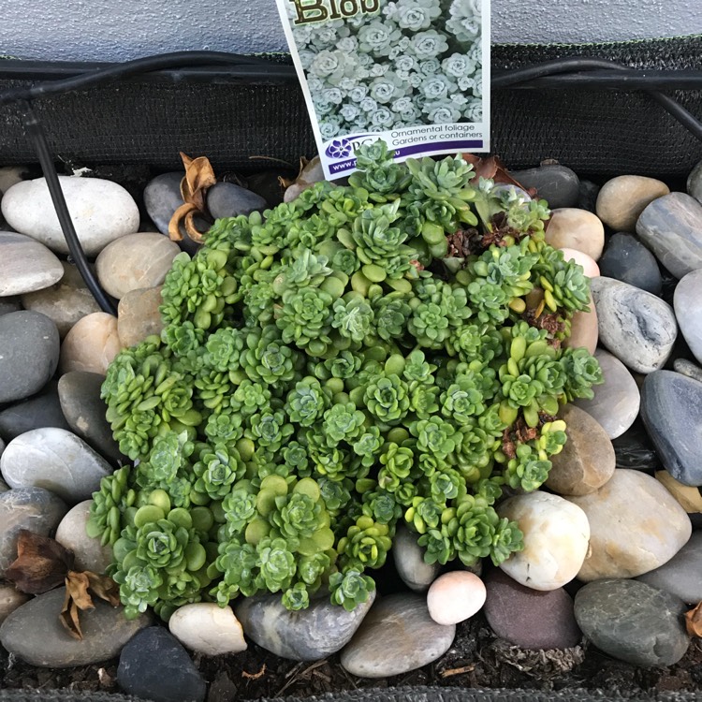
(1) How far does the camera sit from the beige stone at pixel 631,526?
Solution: It's about 21.8 in away.
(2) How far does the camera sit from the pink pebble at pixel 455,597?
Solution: It's about 20.4 in away.
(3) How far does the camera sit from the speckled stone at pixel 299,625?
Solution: It's about 20.2 in away.
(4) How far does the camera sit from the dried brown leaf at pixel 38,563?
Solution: It's about 21.3 in away.
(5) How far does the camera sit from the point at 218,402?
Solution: It's about 21.1 in away.
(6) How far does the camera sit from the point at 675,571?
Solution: It's about 21.7 in away.
